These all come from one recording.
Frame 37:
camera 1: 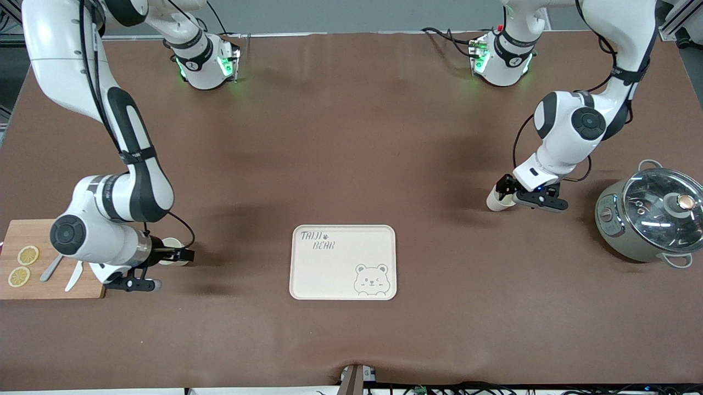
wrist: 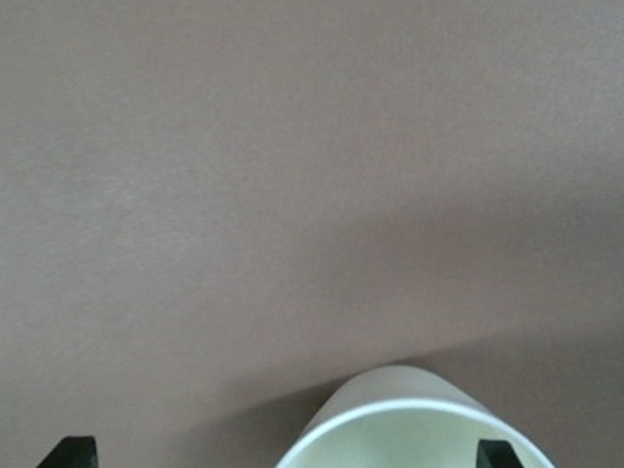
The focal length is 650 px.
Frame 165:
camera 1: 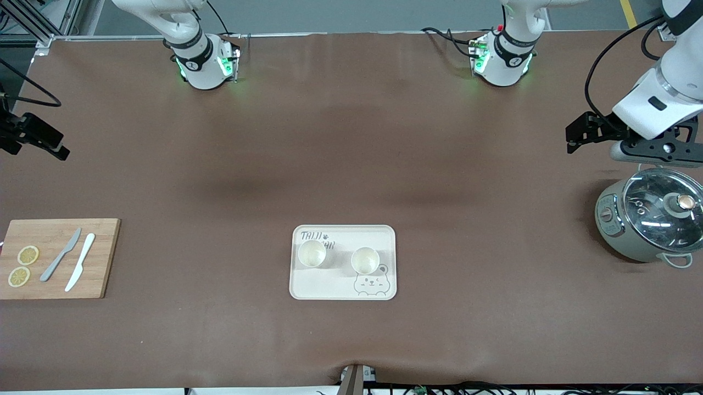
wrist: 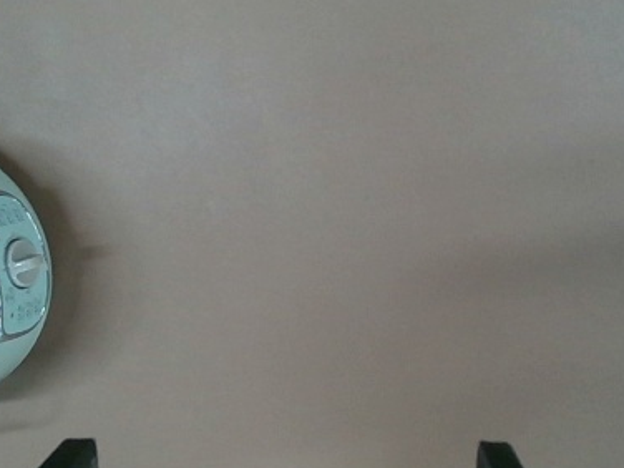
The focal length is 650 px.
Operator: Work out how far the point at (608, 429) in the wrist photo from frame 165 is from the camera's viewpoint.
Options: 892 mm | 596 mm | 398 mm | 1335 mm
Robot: 596 mm
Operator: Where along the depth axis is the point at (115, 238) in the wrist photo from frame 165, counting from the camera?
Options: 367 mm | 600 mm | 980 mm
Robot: 600 mm
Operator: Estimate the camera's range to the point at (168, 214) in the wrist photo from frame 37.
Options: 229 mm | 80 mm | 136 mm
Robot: 229 mm
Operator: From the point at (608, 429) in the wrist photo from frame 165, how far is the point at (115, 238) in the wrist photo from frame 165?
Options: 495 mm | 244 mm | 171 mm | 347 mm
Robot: 495 mm
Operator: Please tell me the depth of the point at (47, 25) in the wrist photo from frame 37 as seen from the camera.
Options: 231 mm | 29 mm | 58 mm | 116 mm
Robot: 231 mm
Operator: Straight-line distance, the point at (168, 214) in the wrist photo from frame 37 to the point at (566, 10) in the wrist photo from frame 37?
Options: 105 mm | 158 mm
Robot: 158 mm
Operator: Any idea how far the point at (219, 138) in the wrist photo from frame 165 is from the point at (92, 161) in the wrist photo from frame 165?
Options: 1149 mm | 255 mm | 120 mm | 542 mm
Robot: 120 mm
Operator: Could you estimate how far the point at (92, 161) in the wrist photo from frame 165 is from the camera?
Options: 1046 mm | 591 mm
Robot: 591 mm
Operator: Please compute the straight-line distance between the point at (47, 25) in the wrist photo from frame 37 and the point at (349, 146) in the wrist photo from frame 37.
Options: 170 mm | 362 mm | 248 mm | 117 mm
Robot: 117 mm
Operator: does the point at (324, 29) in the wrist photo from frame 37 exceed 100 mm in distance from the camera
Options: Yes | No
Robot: Yes
